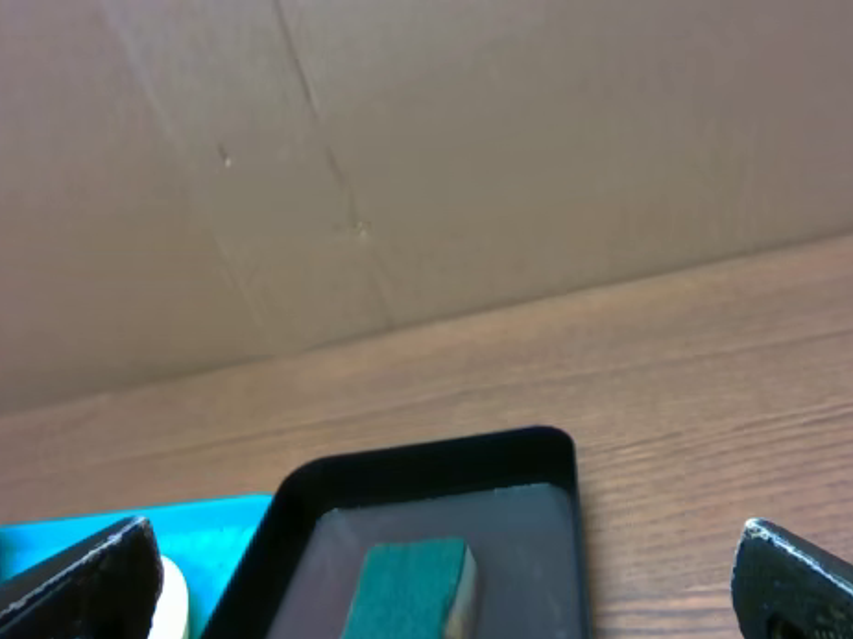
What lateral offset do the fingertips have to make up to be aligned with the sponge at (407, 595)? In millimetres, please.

18 millimetres left

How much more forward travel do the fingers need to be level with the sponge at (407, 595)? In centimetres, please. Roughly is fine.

14 centimetres

